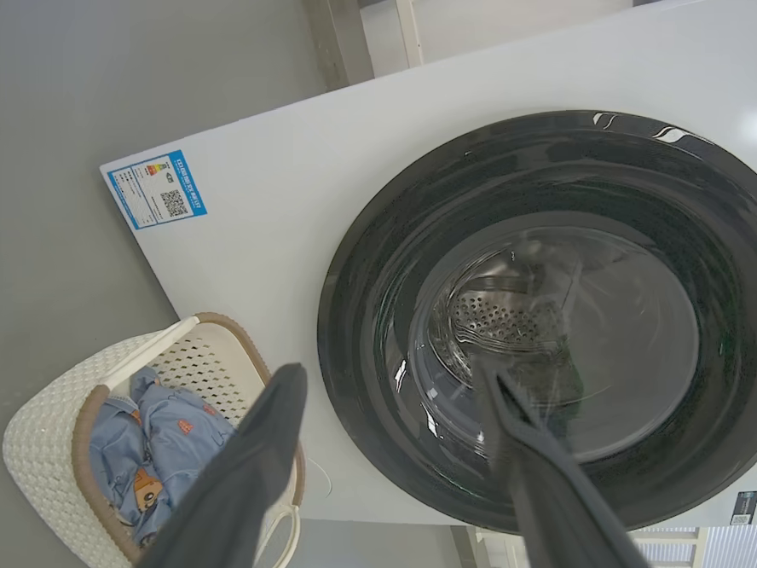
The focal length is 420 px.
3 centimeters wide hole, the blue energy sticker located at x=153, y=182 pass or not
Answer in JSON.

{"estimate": false}

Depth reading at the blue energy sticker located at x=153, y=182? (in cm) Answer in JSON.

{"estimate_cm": 42.3}

